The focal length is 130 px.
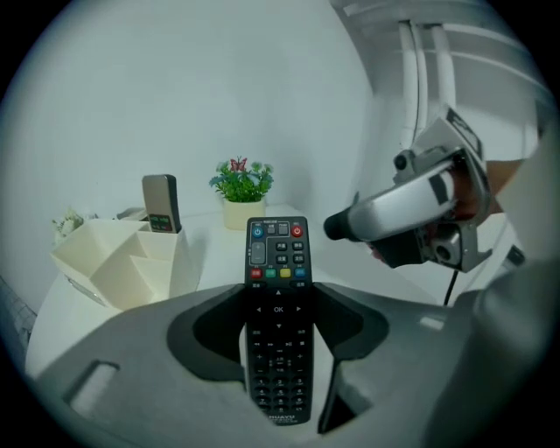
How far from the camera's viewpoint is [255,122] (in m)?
0.362

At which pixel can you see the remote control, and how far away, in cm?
(278, 262), 9.6 cm

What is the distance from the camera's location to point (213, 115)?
29.1cm

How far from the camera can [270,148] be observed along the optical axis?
1.419 feet

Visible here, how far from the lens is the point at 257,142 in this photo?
0.398 metres

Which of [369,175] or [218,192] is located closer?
[218,192]

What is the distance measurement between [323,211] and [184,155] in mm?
721

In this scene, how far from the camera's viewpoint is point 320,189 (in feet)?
2.210

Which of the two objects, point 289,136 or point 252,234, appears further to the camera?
point 289,136

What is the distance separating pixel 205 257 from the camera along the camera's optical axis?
249mm

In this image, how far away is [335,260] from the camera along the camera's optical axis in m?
0.286

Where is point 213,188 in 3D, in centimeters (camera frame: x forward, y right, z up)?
(38.9, -21.5, 10.9)

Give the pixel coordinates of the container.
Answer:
[122, 268]

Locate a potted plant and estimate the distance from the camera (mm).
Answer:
(241, 197), 341 mm

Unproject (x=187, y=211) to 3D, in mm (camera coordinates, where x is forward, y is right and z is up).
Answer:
(374, -298, 37)

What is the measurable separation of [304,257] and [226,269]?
0.190 m

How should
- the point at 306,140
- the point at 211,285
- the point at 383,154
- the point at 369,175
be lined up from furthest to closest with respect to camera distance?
the point at 369,175
the point at 383,154
the point at 306,140
the point at 211,285

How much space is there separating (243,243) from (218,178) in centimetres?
19.3

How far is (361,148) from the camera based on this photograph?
0.729 metres

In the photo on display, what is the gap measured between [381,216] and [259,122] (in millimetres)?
460
